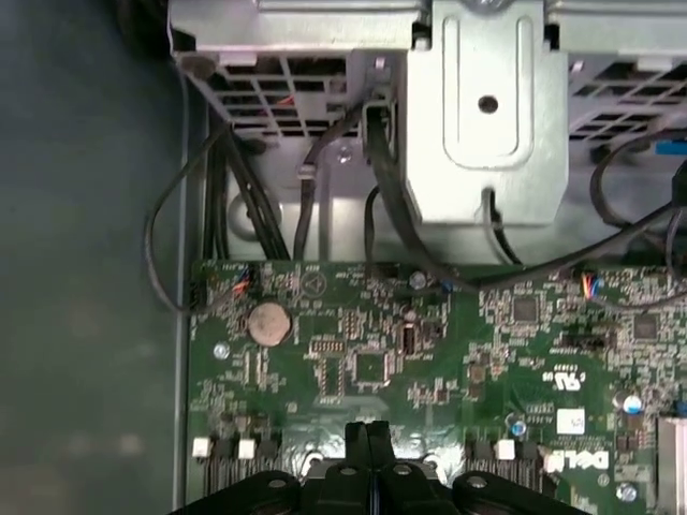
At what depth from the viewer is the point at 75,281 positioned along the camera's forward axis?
0.128 metres

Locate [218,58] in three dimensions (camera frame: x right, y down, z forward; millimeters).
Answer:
(-40, -66, 136)

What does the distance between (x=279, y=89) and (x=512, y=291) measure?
0.461 ft

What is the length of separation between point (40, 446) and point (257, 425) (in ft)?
0.347

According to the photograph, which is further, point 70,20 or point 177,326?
point 177,326

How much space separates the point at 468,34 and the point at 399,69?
0.023 meters

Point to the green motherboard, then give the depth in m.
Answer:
[429, 354], 0.206 m

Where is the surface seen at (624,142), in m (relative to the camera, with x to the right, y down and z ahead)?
(0.141, -0.061, 0.211)

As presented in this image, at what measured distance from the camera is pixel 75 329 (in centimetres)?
12.7

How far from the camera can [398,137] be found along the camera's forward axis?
0.458ft

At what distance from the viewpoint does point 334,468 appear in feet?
0.375

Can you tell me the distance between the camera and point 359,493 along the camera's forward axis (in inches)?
3.91

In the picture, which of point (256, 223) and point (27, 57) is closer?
point (27, 57)

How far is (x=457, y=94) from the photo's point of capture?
0.417ft

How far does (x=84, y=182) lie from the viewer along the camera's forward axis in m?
0.131

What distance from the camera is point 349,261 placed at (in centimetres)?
20.8

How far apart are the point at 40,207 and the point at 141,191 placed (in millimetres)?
53

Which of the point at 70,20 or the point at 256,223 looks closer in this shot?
the point at 70,20
